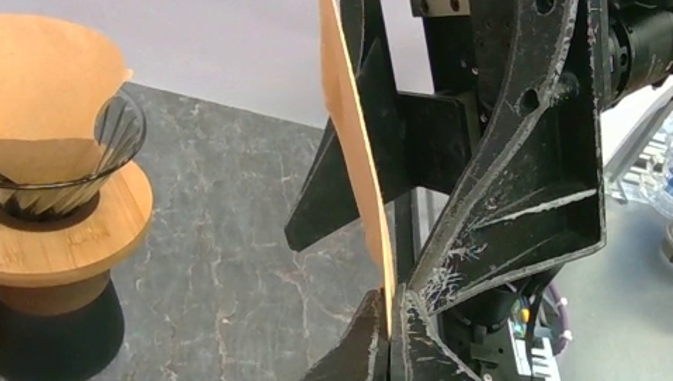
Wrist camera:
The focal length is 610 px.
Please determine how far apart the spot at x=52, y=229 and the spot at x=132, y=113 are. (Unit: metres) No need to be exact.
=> 0.08 metres
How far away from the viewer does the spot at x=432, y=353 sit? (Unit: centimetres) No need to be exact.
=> 10 centimetres
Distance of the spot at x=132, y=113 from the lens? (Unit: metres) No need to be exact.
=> 0.35 metres
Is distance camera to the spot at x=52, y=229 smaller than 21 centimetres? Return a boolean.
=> false
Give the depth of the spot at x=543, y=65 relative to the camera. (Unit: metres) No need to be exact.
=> 0.19 metres
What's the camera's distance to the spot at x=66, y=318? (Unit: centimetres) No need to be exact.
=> 40 centimetres
